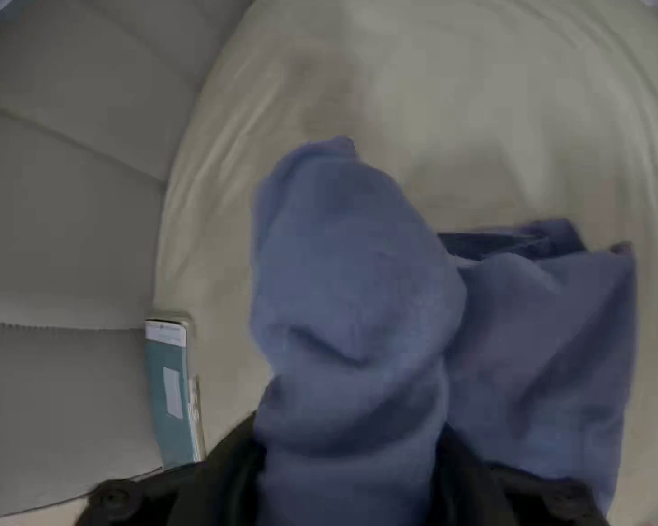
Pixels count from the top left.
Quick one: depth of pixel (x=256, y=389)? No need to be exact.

About 7 inches from the camera.

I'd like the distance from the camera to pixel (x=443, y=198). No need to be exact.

Estimated at 5 inches.

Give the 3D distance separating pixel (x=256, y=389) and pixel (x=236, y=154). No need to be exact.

~8 inches

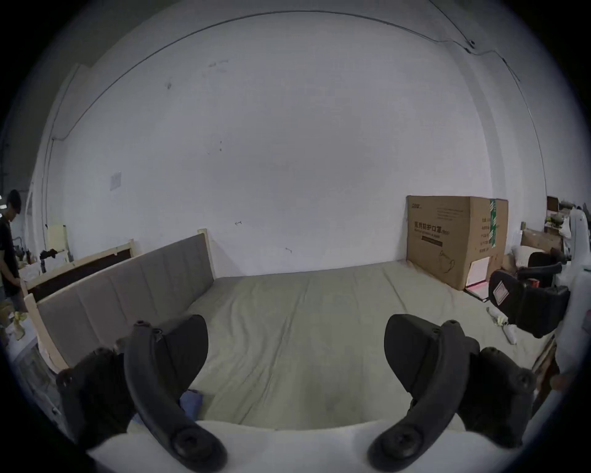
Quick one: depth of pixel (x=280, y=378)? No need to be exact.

About 16 inches from the camera.

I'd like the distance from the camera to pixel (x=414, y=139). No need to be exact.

Estimated at 40 inches.

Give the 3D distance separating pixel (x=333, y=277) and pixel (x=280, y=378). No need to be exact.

~29 inches

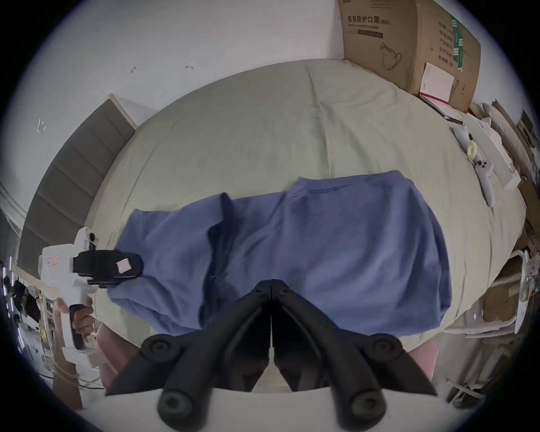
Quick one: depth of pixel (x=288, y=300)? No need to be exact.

About 3 inches from the camera.

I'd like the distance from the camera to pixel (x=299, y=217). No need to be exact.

Estimated at 7 inches.

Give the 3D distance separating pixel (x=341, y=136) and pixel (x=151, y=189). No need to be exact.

~16 inches

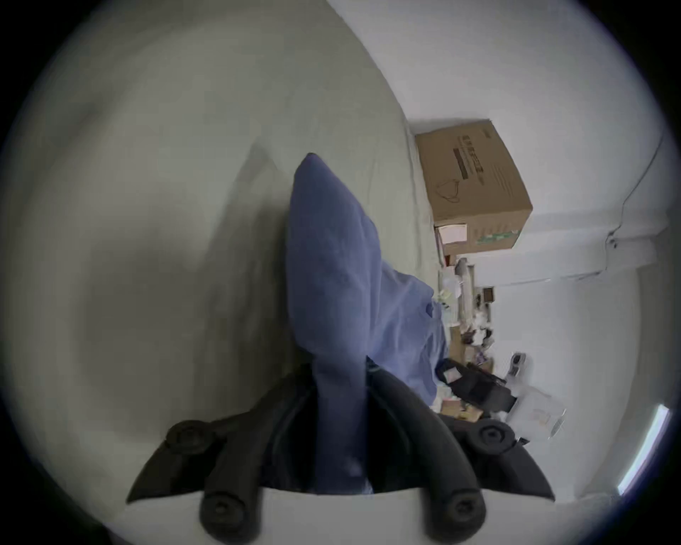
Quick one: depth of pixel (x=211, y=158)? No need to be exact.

About 3 inches from the camera.

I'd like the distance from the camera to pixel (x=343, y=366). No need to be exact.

Estimated at 3 inches.

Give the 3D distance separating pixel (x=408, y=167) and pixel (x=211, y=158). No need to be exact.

~22 inches

